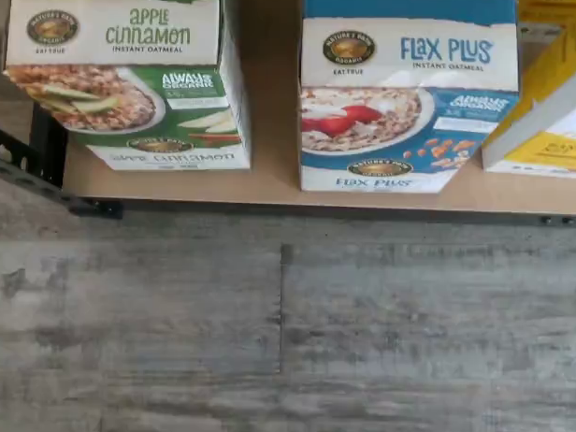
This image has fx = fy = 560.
What depth would a depth sensor at the camera report for pixel (545, 198) (inches)? -> 20.2 inches
Let me check the distance from pixel (566, 273) to pixel (353, 397). I need it in inches. -> 9.9 inches
Along the viewing direction, how far away is pixel (353, 397) (inches)? -> 22.1 inches
Figure out whether pixel (491, 121) or pixel (268, 364) is nearer the camera. -> pixel (491, 121)
How far off is pixel (545, 198) from pixel (89, 171) (inches)? -> 16.5 inches
Give me the depth of pixel (89, 171). I need it in inches. -> 20.8 inches
